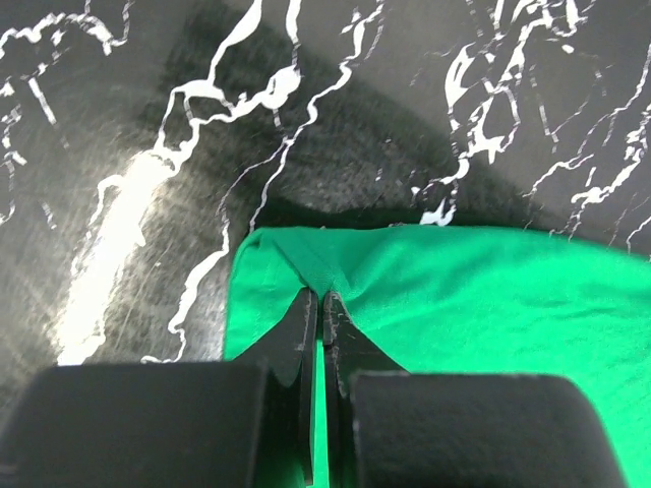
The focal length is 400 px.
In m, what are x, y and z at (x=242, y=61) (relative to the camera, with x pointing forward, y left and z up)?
(0.173, 0.037, 0.082)

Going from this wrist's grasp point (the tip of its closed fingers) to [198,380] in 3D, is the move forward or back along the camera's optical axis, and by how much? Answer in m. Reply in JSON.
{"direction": "back", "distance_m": 0.110}

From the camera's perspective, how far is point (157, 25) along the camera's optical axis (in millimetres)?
162

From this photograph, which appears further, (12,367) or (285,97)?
(285,97)

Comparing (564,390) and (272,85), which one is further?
(272,85)

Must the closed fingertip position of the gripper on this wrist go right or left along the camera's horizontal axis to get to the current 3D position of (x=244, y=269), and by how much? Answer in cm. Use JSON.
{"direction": "left", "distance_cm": 4.0}

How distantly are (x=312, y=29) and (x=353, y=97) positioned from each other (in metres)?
0.034

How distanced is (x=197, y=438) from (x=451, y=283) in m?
0.207

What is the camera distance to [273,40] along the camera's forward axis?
6.82 inches

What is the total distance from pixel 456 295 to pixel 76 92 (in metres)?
0.213

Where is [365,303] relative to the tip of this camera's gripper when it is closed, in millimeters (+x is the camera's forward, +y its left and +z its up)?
(63, -23, -11)

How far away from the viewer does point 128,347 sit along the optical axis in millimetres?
198

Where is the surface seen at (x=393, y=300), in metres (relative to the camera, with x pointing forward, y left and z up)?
(0.218, -0.036, -0.029)

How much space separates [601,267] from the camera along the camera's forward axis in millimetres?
253

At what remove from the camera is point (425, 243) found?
0.215m

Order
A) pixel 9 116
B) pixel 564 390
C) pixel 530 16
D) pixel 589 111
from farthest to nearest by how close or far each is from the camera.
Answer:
pixel 589 111 → pixel 530 16 → pixel 9 116 → pixel 564 390

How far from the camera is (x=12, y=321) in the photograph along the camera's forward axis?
0.595 ft

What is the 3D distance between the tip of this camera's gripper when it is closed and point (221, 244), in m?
0.070

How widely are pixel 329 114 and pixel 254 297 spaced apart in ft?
0.325

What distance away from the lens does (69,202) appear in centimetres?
17.3

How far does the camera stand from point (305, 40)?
0.578ft

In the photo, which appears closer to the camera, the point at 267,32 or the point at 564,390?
the point at 564,390

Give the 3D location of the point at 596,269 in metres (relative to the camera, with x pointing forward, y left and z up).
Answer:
(0.253, -0.174, -0.014)

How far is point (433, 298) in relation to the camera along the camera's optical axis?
0.745 ft

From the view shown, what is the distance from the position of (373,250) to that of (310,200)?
41 millimetres

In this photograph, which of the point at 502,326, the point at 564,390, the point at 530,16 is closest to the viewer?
the point at 564,390

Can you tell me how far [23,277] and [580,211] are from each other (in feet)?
0.983
